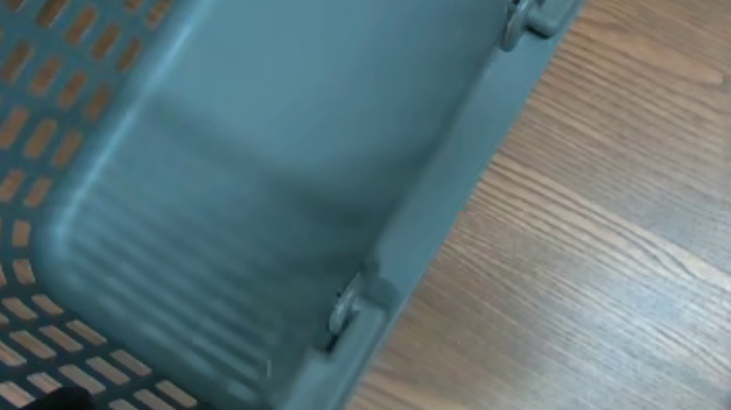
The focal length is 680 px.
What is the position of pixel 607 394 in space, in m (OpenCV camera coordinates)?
(0.158, 0.124, 0.425)

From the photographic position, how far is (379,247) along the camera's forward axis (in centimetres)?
19.1

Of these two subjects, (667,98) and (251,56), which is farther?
(251,56)

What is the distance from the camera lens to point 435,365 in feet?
1.480

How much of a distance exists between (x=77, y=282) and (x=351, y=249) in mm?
184

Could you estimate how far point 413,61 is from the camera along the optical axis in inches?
17.98

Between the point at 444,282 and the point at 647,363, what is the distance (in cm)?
14.4

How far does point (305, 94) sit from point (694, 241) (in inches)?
11.06

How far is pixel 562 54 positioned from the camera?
45.8cm

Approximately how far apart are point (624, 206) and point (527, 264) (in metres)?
0.077

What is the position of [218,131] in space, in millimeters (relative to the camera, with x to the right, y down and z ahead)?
(-98, -50, 475)

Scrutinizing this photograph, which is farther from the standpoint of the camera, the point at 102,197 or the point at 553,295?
the point at 102,197

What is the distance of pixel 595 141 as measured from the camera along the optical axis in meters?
0.446

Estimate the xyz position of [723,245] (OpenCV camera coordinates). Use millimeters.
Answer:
(238, 27, 420)

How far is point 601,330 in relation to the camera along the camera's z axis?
1.412 ft

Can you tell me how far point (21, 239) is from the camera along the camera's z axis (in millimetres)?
469

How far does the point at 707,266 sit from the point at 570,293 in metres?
0.092

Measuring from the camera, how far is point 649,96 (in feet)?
1.451

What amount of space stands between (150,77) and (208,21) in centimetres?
5.5

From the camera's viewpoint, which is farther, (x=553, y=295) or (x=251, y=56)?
(x=251, y=56)

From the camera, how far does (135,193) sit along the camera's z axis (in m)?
0.480
